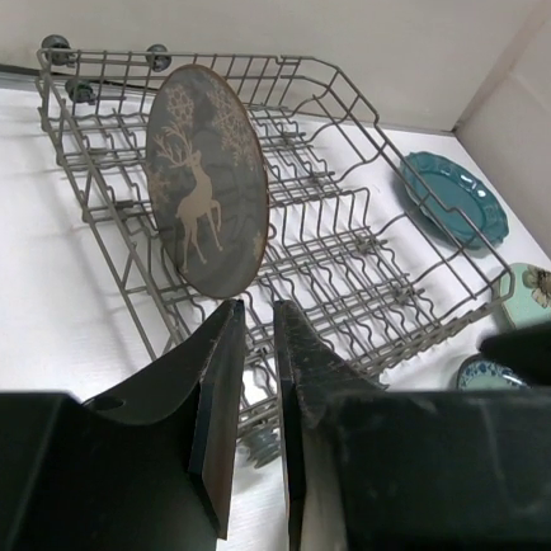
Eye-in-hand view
Determine whether the grey-brown round deer-patterned plate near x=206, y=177 is within 0.2 m of the end-effector fingertips.
Answer: Nope.
Along the approach vector, what's the offset from the TCP to the deer?
Answer: 0.238 m.
How should I move, left or right, to get my gripper in line with the deer?
Answer: Left.
